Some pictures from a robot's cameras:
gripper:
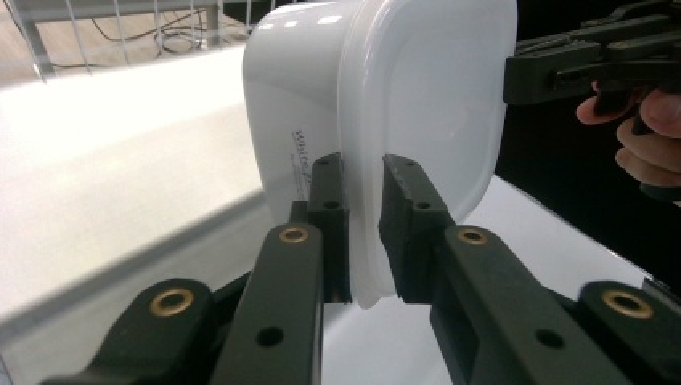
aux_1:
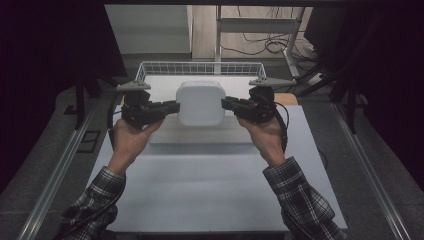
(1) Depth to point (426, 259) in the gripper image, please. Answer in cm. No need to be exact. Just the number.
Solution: 9
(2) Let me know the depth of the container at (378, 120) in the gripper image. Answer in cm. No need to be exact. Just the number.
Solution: 12
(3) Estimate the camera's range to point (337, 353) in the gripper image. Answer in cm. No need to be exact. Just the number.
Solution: 34
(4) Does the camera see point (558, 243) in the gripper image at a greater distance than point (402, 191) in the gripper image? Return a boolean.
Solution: true
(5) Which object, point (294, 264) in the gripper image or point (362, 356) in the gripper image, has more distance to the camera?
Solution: point (362, 356) in the gripper image
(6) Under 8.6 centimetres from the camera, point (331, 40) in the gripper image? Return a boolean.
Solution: false
